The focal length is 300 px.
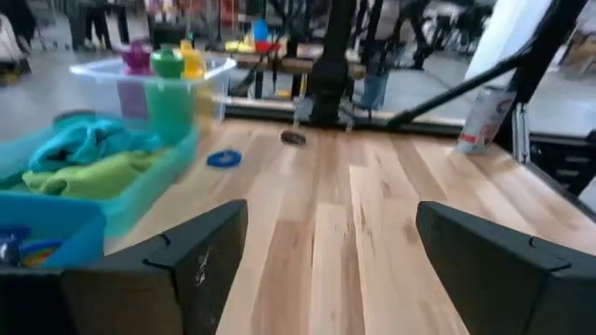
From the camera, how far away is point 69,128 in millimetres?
466

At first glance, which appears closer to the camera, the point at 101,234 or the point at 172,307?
the point at 172,307

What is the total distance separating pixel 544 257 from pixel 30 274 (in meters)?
0.091

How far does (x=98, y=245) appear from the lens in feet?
1.077

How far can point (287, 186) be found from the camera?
0.515 m

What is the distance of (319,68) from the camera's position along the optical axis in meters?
0.687

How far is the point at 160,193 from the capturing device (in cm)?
45.1

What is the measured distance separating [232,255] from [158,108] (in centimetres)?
54.7

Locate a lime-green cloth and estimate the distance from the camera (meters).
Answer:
[93, 174], 0.401 meters

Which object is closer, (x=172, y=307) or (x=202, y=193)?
(x=172, y=307)

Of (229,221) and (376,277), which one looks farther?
(376,277)

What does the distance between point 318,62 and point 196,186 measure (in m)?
0.397

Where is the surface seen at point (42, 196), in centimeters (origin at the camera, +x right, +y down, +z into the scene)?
(-28.1, 3.4, 32.4)

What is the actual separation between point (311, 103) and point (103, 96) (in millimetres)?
473

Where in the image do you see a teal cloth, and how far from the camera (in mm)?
[88,144], 441 mm

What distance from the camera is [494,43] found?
2918 mm

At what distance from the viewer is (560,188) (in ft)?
2.043

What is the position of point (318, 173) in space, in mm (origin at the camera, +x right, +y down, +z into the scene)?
(34, 14, 568)

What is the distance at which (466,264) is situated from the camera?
0.275 ft
